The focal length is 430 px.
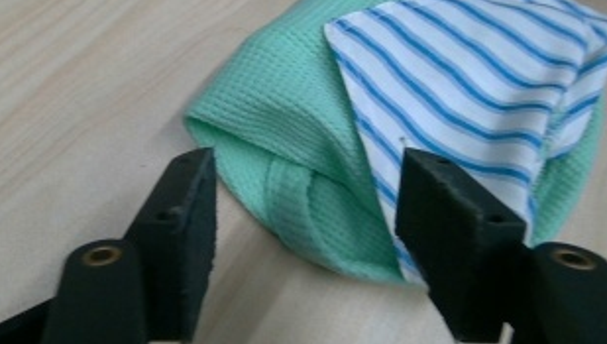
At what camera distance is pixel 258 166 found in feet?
0.48

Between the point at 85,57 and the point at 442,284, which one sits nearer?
the point at 442,284

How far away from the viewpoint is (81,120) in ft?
0.48

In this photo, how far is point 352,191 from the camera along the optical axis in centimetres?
14.7

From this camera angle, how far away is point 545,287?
0.07 metres

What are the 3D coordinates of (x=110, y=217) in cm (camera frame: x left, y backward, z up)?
(6.4, -13.7, -1.5)

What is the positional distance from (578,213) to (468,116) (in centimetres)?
6.8

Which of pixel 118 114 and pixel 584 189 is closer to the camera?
pixel 118 114

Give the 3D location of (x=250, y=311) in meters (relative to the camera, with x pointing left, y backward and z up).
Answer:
(0.017, -0.137, -0.045)

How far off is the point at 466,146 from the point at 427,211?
0.07 m

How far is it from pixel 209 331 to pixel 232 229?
0.109 feet

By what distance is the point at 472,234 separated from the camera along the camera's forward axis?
2.92 inches

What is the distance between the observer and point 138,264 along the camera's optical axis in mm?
64

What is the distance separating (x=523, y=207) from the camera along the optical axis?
0.443 feet

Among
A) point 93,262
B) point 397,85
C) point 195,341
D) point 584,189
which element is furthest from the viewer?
point 584,189

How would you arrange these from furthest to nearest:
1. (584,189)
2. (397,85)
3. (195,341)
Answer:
(584,189) → (397,85) → (195,341)

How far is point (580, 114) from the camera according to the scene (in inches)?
6.60

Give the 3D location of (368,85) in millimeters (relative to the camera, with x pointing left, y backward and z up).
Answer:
(-22, -148, 30)

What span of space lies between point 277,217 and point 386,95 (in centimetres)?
5.6

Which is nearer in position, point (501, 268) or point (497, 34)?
point (501, 268)

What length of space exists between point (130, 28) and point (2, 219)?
0.280ft

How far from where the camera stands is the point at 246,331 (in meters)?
0.13
